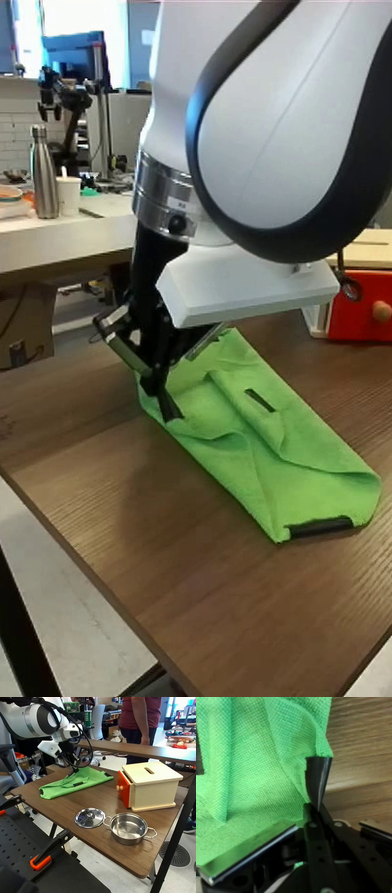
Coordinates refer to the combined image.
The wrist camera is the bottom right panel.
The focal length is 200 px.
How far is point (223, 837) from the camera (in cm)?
18.8
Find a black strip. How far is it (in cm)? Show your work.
Position in the image: (316, 776)
Edges: (310, 802), (319, 756)
Apparent span = √((319 − 310)² + (802 − 756)²) = 47 px
Actual span ≈ 3.4 cm
Distance = focal length × actual span ÷ apparent span = 200 × 3.4 ÷ 47 = 14.5 cm
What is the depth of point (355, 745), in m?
0.170
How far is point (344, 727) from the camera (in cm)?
16.1
